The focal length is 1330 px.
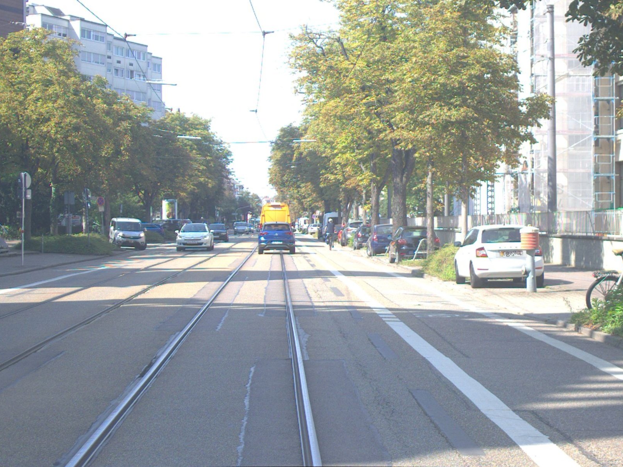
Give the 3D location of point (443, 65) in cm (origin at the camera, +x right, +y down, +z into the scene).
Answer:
(371, -470, 3752)

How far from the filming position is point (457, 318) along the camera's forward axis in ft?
67.7

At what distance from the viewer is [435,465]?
8327 millimetres

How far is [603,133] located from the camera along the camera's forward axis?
7000 cm

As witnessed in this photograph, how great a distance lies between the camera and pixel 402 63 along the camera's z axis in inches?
1809

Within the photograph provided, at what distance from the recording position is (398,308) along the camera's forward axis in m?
22.9

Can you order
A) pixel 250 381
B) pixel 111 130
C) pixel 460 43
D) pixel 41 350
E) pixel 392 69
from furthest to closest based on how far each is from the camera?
pixel 111 130 → pixel 392 69 → pixel 460 43 → pixel 41 350 → pixel 250 381

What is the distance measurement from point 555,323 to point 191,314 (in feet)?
18.5

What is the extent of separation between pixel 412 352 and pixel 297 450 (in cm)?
674

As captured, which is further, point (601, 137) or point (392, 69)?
point (601, 137)

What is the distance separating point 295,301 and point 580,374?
11.3 metres

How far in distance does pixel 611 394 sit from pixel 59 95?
53.4 m

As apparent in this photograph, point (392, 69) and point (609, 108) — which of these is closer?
point (392, 69)

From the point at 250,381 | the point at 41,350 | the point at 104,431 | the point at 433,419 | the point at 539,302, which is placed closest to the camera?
the point at 104,431

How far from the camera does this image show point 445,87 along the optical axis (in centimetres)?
3629

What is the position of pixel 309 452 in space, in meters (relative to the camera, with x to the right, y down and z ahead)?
(-0.01, 1.44, 8.83)

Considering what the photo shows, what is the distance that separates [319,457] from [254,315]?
12.3m

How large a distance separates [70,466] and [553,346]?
9280 millimetres

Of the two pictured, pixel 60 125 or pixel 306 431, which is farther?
pixel 60 125

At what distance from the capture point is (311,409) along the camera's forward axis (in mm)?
10778

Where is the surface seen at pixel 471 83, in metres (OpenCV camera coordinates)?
(4.32, -4.01, 35.88)

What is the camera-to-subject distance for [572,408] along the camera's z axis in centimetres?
1104

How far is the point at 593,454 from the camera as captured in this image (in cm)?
873
